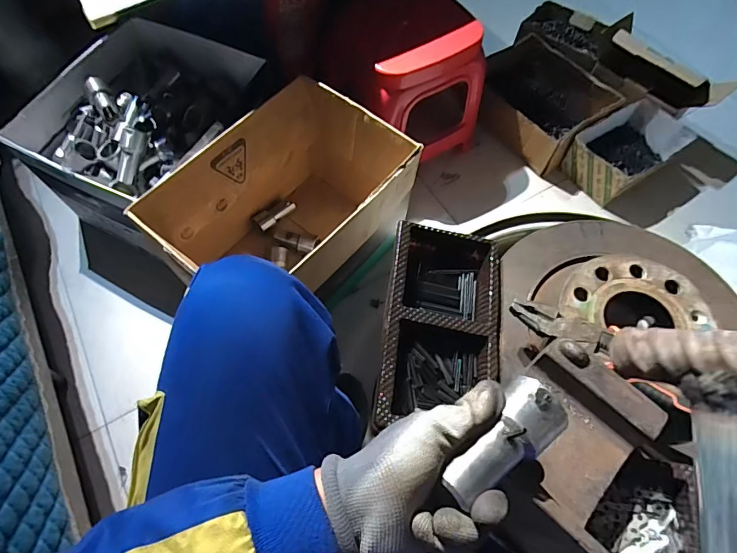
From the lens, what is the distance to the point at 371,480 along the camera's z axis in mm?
253

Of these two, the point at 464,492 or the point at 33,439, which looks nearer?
the point at 464,492

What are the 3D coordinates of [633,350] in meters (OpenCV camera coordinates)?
(0.117, 0.033, 0.201)

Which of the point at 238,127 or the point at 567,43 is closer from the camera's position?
the point at 238,127

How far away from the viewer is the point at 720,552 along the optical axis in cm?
16.8

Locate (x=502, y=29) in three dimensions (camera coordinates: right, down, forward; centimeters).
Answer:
(33.1, -62.2, 110.5)

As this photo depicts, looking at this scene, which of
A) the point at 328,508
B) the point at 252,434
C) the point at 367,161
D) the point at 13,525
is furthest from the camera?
the point at 367,161

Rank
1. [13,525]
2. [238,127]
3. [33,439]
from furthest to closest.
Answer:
[238,127]
[33,439]
[13,525]

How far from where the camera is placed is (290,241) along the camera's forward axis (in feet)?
2.731

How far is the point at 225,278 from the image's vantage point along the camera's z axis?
0.346 m

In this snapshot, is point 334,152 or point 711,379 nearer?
point 711,379

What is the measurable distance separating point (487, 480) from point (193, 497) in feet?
0.599

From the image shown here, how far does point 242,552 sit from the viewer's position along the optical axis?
23.1cm

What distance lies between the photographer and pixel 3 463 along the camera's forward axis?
430 millimetres

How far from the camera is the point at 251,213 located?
822mm

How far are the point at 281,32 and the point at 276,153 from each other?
227mm

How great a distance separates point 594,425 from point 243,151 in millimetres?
596

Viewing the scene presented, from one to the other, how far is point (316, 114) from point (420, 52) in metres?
0.208

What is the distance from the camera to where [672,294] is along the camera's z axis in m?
0.455

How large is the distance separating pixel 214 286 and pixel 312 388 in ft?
0.383

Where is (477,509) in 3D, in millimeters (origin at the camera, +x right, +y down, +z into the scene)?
(64, 140, 262)

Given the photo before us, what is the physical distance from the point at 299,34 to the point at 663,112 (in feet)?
2.449

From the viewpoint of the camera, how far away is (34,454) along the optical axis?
1.588ft
